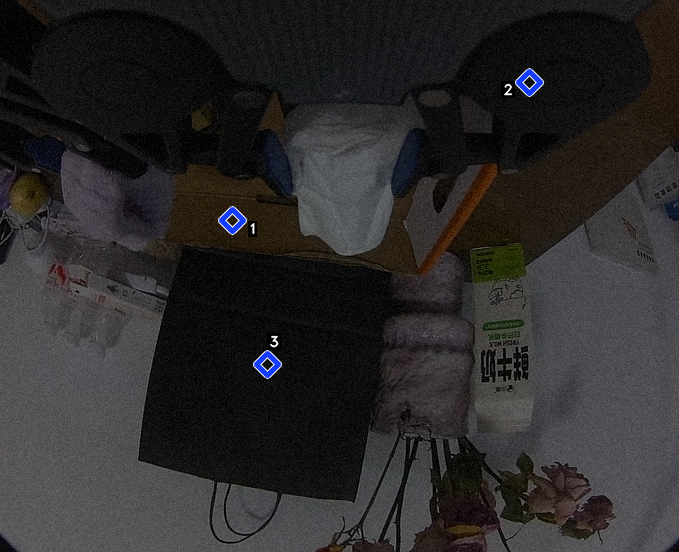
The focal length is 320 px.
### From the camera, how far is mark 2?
about 4.6 centimetres

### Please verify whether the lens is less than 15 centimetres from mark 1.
no

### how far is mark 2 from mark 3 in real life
about 34.0 centimetres

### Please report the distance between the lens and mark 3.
about 33.2 centimetres

